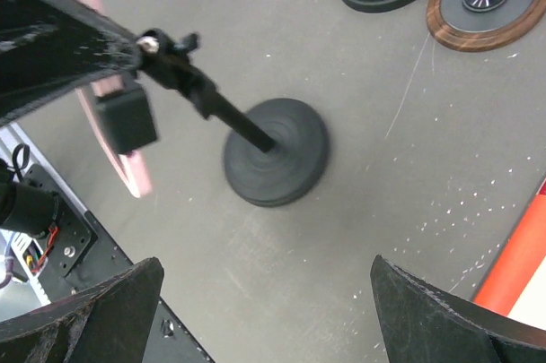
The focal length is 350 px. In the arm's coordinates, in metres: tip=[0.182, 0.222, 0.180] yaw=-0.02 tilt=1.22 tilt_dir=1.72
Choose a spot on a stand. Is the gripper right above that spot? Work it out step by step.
Stand: pixel (470, 26)
Going straight down, the gripper lands at: (351, 298)
Error right in the picture ≈ 0.122 m
Error up in the picture ≈ 0.224 m
Picture right, in the arm's axes = (cos(yaw), sin(yaw)) = (cos(-0.02), sin(-0.02)) = (1.000, -0.020)
Picture up, in the arm's axes = (-sin(yaw), cos(yaw)) = (0.020, 1.000)
Move = error right × picture right + error up × picture up = 0.122 × (1.000, -0.020) + 0.224 × (0.020, 1.000) = (0.126, 0.222) m
New position = tip + move = (0.182, 0.222) + (0.126, 0.222) = (0.308, 0.444) m
Length of the move = √(0.126² + 0.222²) = 0.255 m
Lined up (within 0.02 m)? 0.255 ≥ 0.02, so no
